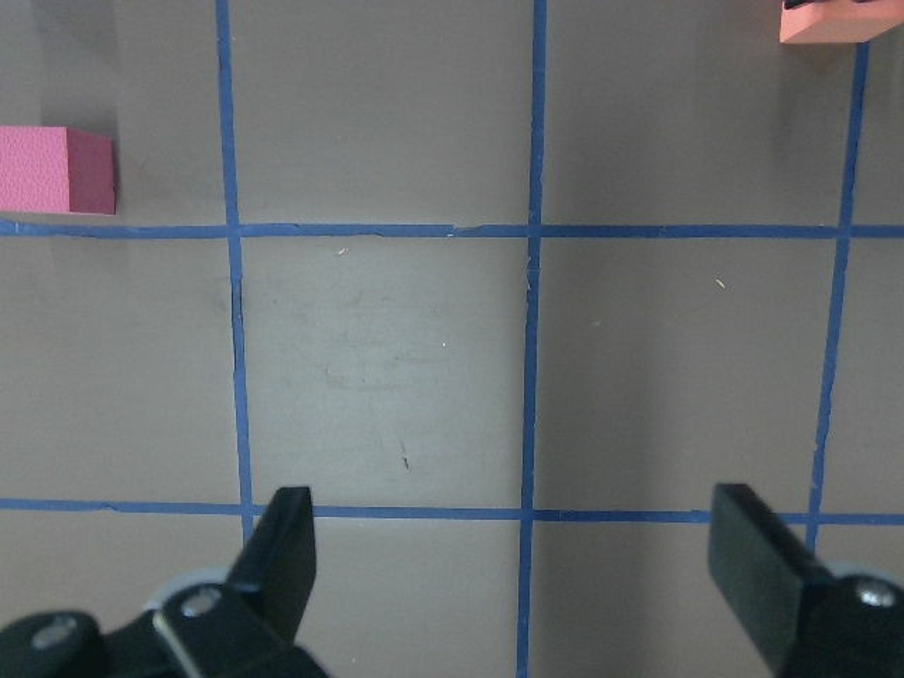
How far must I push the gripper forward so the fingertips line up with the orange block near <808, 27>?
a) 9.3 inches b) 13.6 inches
b

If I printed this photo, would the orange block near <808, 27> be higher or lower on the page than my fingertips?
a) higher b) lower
a

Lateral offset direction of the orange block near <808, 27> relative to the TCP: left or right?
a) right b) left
a

